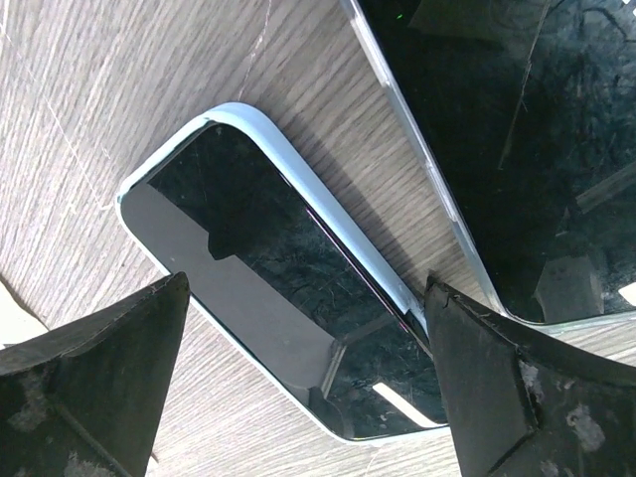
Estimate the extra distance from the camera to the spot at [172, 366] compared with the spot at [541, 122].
Something like 3.2 cm.
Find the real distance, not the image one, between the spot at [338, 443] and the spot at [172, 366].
That's roughly 13.1 cm.
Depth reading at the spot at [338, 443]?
The camera is 23.0 cm from the spot at [338, 443].
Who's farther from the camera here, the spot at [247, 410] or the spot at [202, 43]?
The spot at [247, 410].
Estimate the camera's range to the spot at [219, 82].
Looks like 13.3 cm.
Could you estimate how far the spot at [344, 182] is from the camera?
It's 14.0 cm away.
